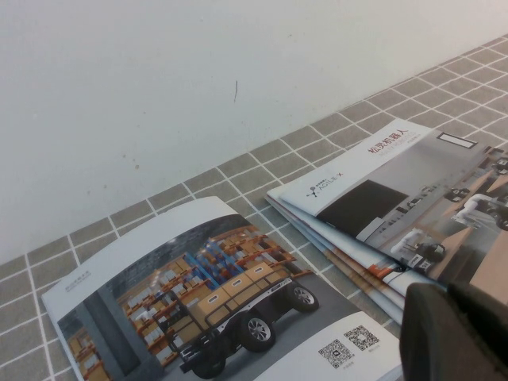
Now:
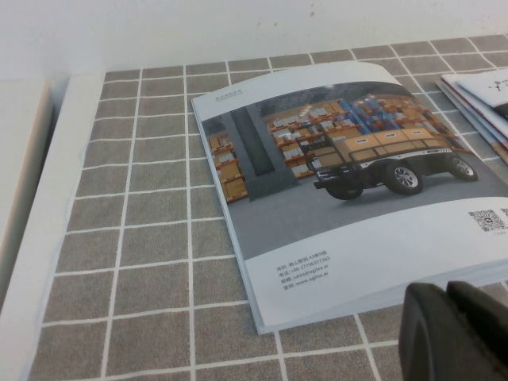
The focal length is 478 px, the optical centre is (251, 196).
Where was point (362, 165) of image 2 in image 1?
[219, 329]
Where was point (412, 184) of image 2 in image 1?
[266, 336]
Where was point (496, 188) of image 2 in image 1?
[336, 308]
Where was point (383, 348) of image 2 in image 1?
out of view
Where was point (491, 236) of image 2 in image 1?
[342, 371]
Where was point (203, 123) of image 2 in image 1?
[59, 323]
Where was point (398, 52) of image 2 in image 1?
[226, 174]
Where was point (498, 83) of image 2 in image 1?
[313, 189]
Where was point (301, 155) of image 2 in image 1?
[161, 335]
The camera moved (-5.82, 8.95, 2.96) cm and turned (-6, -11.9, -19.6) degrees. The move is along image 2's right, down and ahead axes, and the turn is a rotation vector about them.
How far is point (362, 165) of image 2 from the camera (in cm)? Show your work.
Same point in image 1: (219, 329)
Lens distortion: small
Corrected for the turn = (219, 329) rotated by (6, 11.9, 19.6) degrees = (283, 276)
Shift in y = 276 − 165 = 111 px
Pixels from centre = 276 − 196 = 80 px
Depth = (focal length × move down − pixels from centre × move ahead) ÷ shift = (478 × 8.95 − 80 × 2.96) ÷ 111 = (4278.1 − 236.8) ÷ 111 = 4041.3 ÷ 111 = 36.4 cm
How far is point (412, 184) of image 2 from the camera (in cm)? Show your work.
Same point in image 1: (266, 336)
Lens distortion: small
Corrected for the turn = (266, 336) rotated by (6, 11.9, 19.6) degrees = (324, 300)
Shift in y = 300 − 184 = 116 px
Pixels from centre = 300 − 196 = 104 px
Depth = (focal length × move down − pixels from centre × move ahead) ÷ shift = (478 × 8.95 − 104 × 2.96) ÷ 116 = (4278.1 − 307.84) ÷ 116 = 3970.26 ÷ 116 = 34.2 cm
